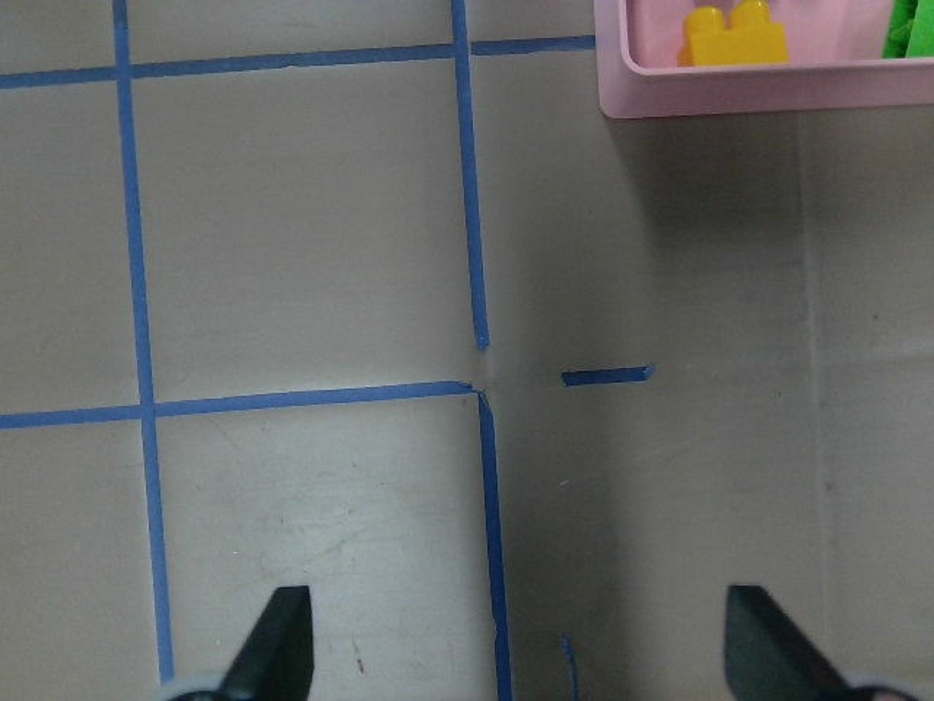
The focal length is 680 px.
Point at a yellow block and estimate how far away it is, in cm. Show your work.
Pixel: (753, 40)
Endpoints: (685, 34), (783, 30)
Apparent span = sqrt((783 - 685)^2 + (34 - 30)^2) = 98 px
Real span ≈ 6.6 cm
Distance from the camera = focal length * real span / apparent span = 680 * 6.6 / 98 = 45.8 cm
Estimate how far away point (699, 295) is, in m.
0.487
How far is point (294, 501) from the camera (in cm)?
48.5
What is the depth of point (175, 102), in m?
0.480
